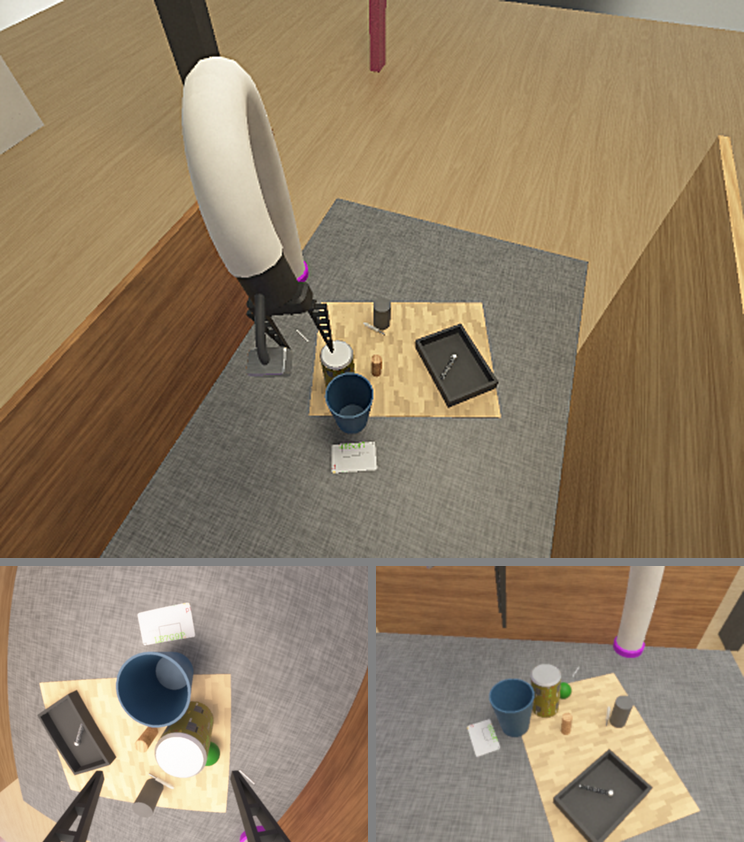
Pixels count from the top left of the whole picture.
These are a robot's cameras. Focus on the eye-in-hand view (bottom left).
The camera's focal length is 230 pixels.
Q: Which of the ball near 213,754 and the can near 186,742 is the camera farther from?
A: The ball is more distant.
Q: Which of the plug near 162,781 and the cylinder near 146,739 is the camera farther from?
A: The plug is more distant.
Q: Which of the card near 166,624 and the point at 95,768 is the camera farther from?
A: The point at 95,768 is more distant.
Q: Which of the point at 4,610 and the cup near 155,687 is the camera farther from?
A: The point at 4,610 is more distant.
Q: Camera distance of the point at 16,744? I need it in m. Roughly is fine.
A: Around 0.52 metres.
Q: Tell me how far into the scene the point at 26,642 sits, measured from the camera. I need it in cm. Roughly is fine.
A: I'd estimate 40 centimetres.
